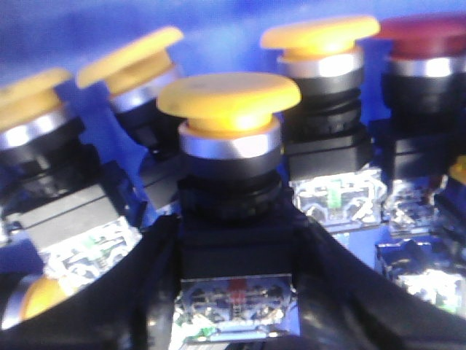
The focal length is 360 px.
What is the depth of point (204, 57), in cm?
14.2
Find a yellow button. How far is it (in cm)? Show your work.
Pixel: (141, 61)
Edge pixels: (124, 47), (142, 83)
Size in pixels = sqrt((142 - 124)^2 + (83 - 47)^2) = 40 px
Real size ≈ 1.2 cm
Depth = focal length * real size / size in pixels = 360 * 1.2 / 40 = 10.8 cm
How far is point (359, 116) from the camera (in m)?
0.124
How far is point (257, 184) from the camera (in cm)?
10.3
